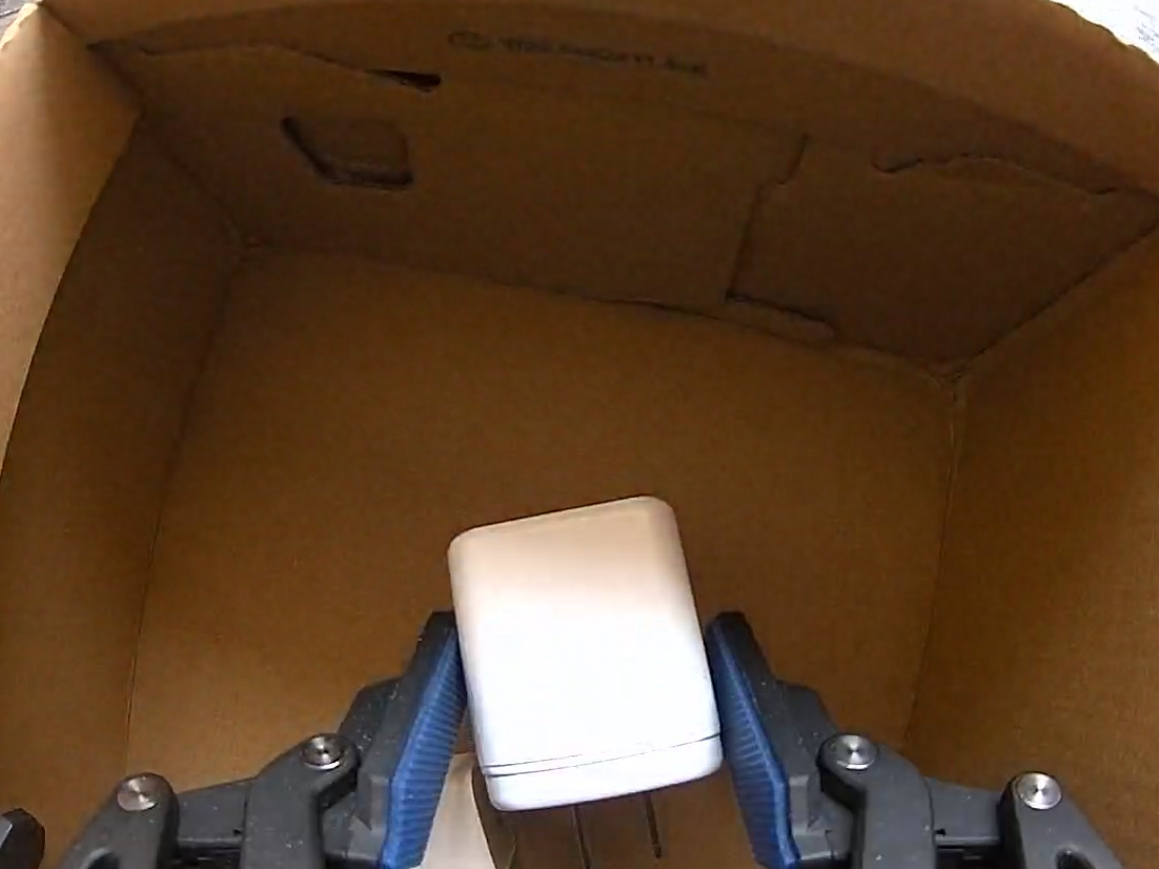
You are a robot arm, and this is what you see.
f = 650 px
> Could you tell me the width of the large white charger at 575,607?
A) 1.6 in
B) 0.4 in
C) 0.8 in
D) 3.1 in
A) 1.6 in
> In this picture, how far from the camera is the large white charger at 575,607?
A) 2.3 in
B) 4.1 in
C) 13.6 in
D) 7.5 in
B) 4.1 in
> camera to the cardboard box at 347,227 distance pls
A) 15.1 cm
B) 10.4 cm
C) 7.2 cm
A) 15.1 cm
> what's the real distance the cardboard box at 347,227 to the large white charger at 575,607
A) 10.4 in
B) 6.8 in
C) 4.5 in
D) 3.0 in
C) 4.5 in
